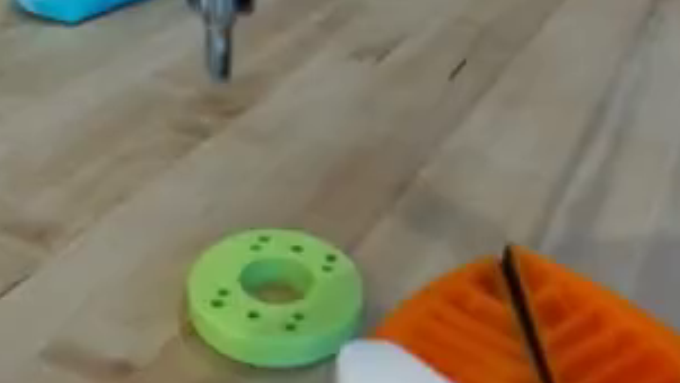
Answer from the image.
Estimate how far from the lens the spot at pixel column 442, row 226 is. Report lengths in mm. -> about 496 mm
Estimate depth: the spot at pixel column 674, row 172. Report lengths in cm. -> about 57.3 cm
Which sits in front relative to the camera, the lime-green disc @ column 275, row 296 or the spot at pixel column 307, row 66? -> the lime-green disc @ column 275, row 296
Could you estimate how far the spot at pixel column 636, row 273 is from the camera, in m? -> about 0.474 m
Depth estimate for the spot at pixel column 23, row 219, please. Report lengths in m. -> about 0.461 m
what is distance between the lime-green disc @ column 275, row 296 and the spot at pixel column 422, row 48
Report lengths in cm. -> about 35.2 cm
